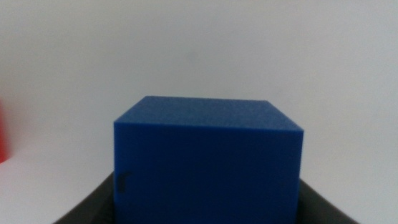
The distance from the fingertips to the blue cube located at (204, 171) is 3 cm.
